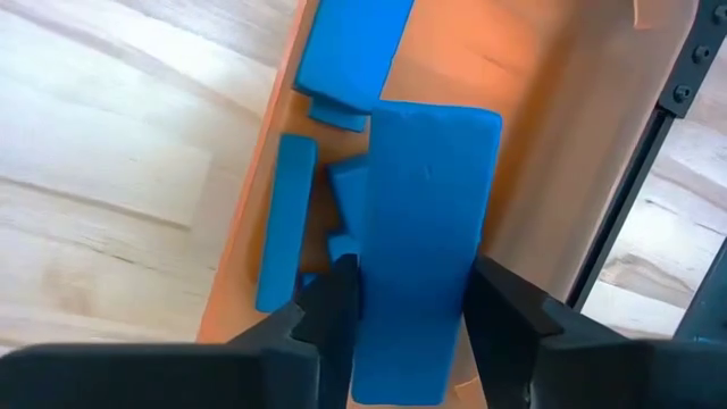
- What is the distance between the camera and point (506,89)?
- 7.4in
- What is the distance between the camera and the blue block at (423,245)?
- 3.4in
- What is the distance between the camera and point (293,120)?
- 6.5in
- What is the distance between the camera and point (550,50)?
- 7.4in
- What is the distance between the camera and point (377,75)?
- 4.8in
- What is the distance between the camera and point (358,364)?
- 3.8in
